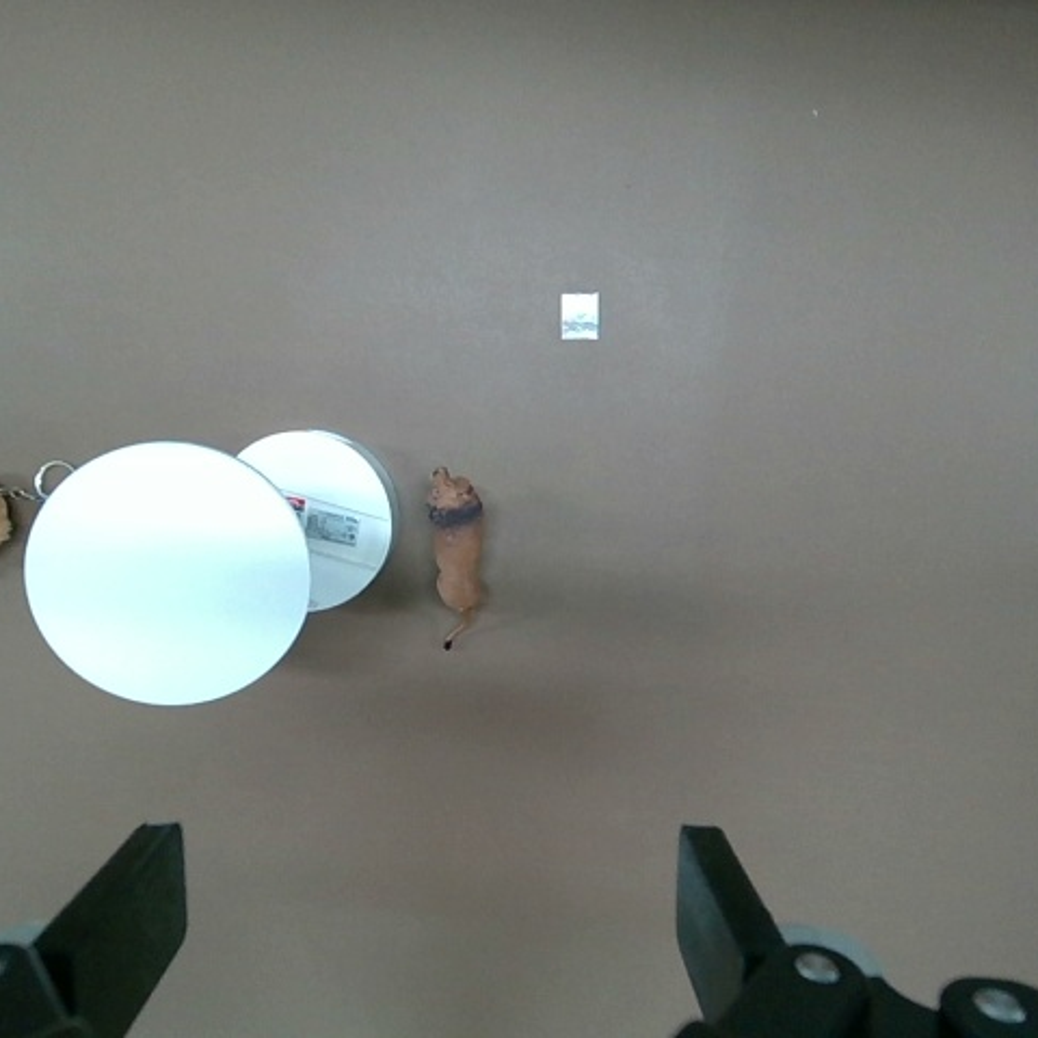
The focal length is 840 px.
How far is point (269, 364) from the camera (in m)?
0.556
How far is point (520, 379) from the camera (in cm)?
55.4
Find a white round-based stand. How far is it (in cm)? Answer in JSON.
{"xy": [338, 487], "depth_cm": 53.7}
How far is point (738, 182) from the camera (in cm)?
53.2
